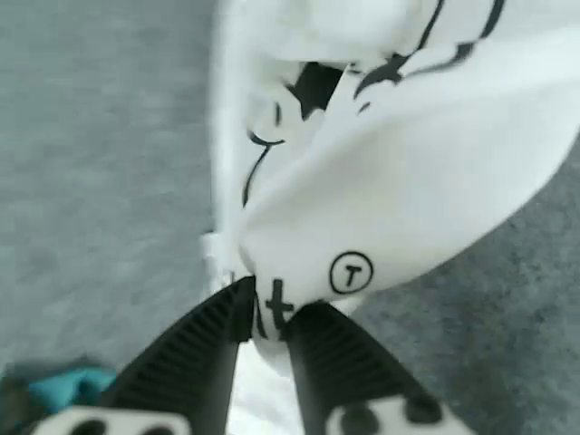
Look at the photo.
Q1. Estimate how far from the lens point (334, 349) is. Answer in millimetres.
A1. Roughly 101 mm.

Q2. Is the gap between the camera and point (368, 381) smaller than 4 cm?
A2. No.

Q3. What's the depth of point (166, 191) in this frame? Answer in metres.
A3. Roughly 0.211 m.

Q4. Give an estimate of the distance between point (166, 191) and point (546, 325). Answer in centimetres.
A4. Roughly 20.9 cm.

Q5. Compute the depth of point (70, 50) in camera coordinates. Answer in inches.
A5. Roughly 7.5 in.

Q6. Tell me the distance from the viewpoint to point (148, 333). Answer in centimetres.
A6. Roughly 23.5 cm.

